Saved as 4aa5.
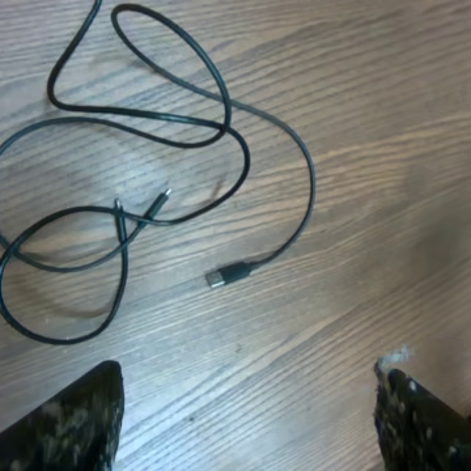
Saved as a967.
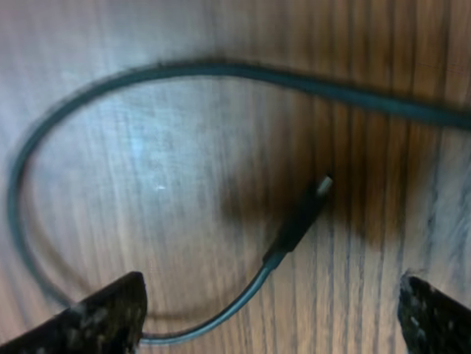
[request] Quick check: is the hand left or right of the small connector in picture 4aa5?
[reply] right
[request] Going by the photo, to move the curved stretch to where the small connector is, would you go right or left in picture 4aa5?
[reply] right
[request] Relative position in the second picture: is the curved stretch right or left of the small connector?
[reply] right
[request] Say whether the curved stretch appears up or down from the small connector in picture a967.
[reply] up
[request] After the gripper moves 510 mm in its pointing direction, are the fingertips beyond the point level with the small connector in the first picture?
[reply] yes
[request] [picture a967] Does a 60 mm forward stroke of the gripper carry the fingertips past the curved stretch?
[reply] yes
